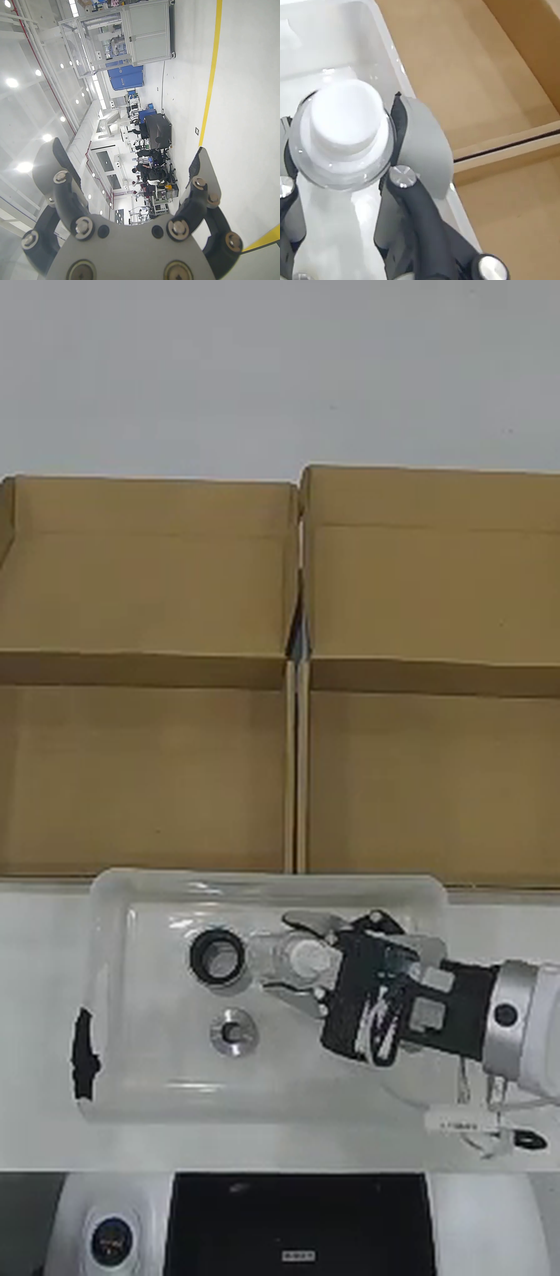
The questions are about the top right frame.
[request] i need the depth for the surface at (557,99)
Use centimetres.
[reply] About 35.3 cm
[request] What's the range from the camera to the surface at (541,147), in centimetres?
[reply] About 25.6 cm
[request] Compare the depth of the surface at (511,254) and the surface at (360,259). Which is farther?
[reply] The surface at (511,254)
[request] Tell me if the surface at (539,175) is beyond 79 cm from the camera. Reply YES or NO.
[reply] NO
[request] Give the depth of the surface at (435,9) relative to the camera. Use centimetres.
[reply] About 37.9 cm
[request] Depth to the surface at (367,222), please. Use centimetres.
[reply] About 25.9 cm
